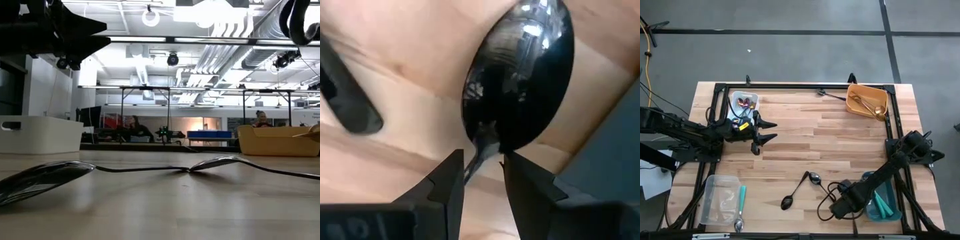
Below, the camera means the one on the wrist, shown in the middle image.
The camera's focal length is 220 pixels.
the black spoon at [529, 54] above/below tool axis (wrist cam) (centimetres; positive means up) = 5
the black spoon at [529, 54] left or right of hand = right
